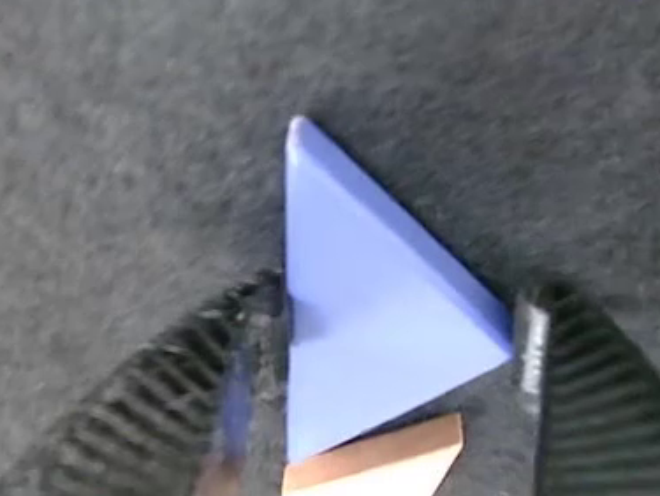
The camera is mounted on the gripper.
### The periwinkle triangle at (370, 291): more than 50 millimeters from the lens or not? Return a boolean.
true

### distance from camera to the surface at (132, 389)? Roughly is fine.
The camera is 102 millimeters from the surface at (132, 389).

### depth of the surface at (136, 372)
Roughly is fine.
It's roughly 105 millimeters from the lens.

